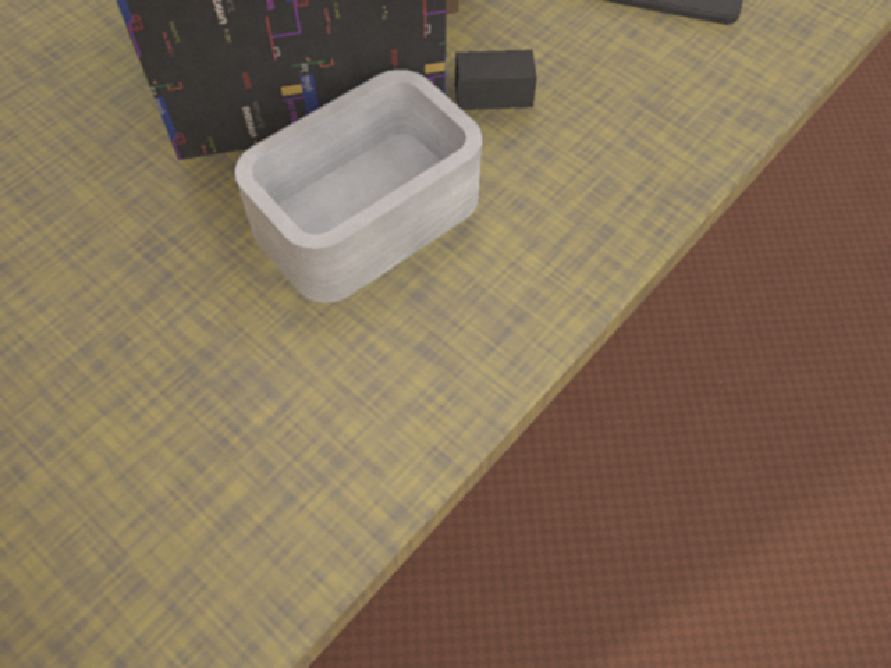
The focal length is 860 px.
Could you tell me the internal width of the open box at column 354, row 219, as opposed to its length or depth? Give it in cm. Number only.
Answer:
6.6
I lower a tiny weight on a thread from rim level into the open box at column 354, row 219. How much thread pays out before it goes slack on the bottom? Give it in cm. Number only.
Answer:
4.5
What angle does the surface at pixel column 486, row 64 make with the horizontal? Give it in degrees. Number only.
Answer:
0
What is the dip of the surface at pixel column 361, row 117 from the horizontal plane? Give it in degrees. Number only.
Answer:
90
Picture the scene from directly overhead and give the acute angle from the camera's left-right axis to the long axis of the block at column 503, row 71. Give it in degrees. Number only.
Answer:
3
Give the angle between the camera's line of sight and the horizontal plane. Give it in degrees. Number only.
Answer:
60
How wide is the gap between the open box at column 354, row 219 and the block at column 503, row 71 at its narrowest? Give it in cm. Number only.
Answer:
3.3
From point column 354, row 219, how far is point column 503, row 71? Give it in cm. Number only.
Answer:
16.4
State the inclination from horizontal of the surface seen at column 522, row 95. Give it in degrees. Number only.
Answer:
90
